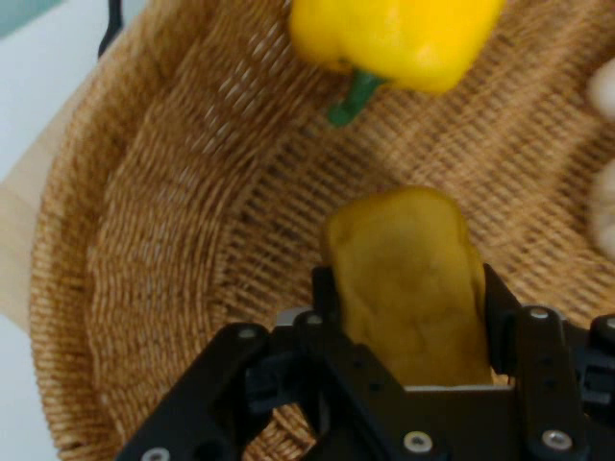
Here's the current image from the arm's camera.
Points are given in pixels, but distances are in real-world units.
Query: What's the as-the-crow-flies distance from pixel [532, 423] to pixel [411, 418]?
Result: 2.0 cm
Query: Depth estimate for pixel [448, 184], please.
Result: 25.2 cm
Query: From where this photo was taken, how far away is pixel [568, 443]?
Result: 9.2 cm
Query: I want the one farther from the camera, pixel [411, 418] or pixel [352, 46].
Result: pixel [352, 46]
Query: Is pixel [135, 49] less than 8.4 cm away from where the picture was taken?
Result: nope
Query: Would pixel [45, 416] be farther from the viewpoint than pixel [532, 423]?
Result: yep
